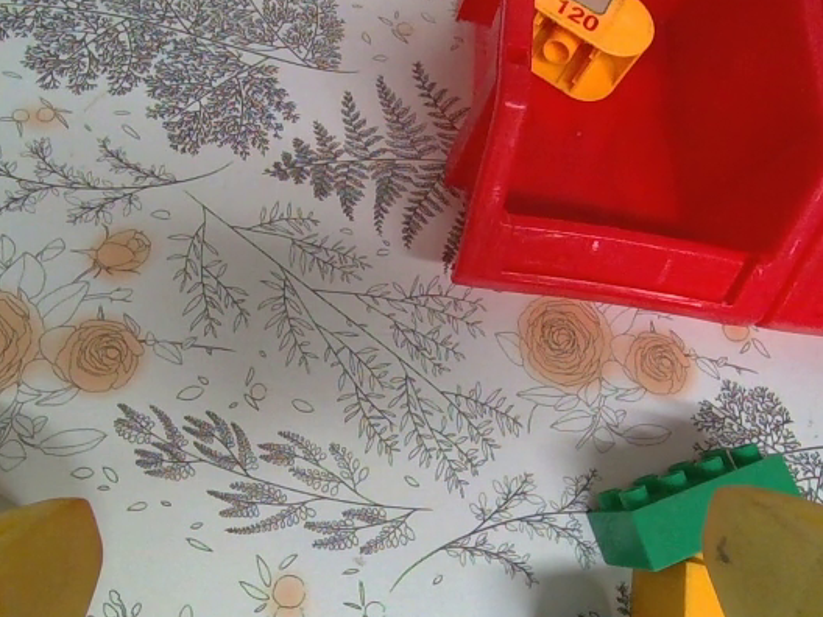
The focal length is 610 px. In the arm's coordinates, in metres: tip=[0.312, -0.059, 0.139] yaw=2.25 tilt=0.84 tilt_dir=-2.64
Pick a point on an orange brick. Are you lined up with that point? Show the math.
Orange brick: at (589, 24)
Where the gripper would land, going straight down: (329, 531)
Offset right in the image ≈ 0.101 m
Offset up in the image ≈ 0.200 m
Image right, in the arm's axes = (cos(yaw), sin(yaw)) = (cos(2.25), sin(2.25)) = (-0.628, 0.778)
Image up, in the arm's axes = (-sin(yaw), cos(yaw)) = (-0.778, -0.628)
Move = offset right × image right + offset up × image up = 0.101 × (-0.628, 0.778) + 0.200 × (-0.778, -0.628) = (-0.219, -0.047) m
New position = tip + move = (0.312, -0.059) + (-0.219, -0.047) = (0.093, -0.106) m
Length of the move = √((-0.219)² + (-0.047)²) = 0.224 m
Lined up (within 0.02 m)? 0.224 ≥ 0.02, so no
